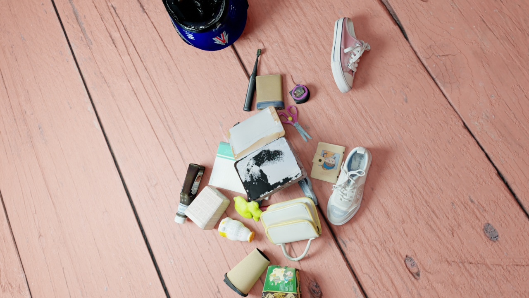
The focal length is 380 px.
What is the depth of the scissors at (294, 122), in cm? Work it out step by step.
Opposite edges: (288, 105), (306, 141)
Physical span across the view ≈ 12.7 cm
Span in pixels = √((306 − 288)² + (141 − 105)²) = 40 px
Distance from the camera = focal length × physical span ÷ span in pixels = 380 × 12.7 ÷ 40 = 120.7 cm
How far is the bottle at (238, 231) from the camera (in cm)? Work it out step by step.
Opposite edges: (219, 224), (253, 237)
Physical span across the view ≈ 11.4 cm
Span in pixels = √((253 − 219)² + (237 − 224)²) = 36 px
Distance from the camera = focal length × physical span ÷ span in pixels = 380 × 11.4 ÷ 36 = 120.3 cm
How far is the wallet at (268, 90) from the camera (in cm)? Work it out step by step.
Opposite edges: (277, 74), (277, 109)
Physical span across the view ≈ 11.4 cm
Span in pixels = 109 − 74 = 35 px
Distance from the camera = focal length × physical span ÷ span in pixels = 380 × 11.4 ÷ 35 = 123.8 cm
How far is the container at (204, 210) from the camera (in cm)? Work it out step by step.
Opposite edges: (221, 192), (195, 223)
Physical span across the view ≈ 12.9 cm
Span in pixels = √((221 − 195)² + (223 − 192)²) = 40 px
Distance from the camera = focal length × physical span ÷ span in pixels = 380 × 12.9 ÷ 40 = 122.5 cm
